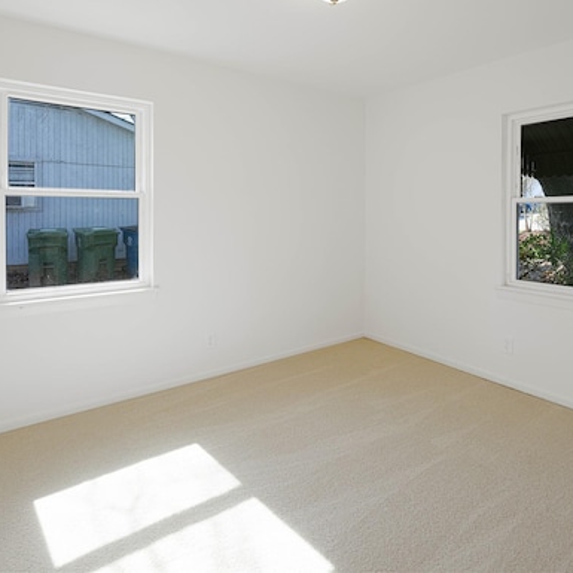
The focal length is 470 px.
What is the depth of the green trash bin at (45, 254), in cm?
311.3
